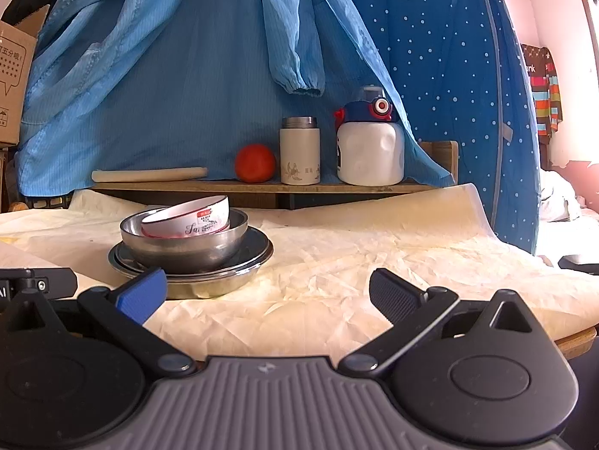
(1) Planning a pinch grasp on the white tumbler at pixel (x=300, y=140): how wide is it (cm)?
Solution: 6.4 cm
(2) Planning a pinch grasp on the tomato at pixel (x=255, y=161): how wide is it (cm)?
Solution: 7.0 cm
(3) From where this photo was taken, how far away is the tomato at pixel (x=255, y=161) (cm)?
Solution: 52.3 cm
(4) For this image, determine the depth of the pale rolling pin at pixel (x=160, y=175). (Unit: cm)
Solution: 56.9 cm
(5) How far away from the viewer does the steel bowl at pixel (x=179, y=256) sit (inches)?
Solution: 10.0 in
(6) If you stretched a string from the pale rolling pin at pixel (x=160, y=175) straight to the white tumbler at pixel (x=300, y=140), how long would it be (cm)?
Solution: 26.9 cm
